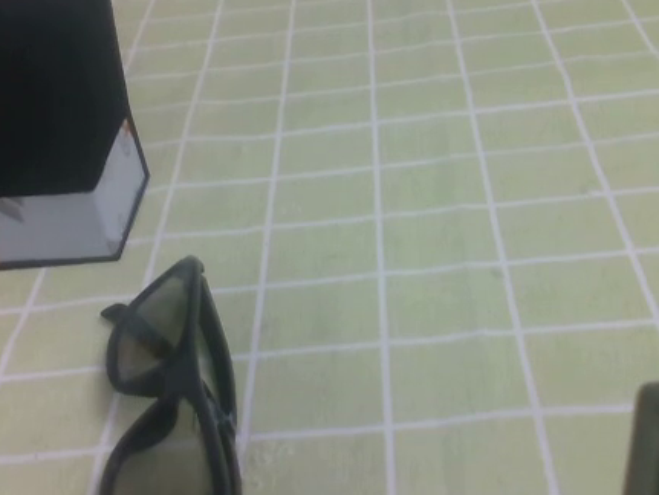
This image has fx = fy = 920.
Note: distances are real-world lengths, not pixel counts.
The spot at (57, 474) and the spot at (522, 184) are 240 mm apart.
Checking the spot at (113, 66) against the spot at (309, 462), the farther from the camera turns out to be the spot at (113, 66).
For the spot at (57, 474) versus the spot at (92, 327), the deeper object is the spot at (92, 327).
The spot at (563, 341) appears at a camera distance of 345 mm.
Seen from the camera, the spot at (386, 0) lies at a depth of 624 mm.
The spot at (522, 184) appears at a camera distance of 432 mm.
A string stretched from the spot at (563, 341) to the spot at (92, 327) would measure 191 mm.
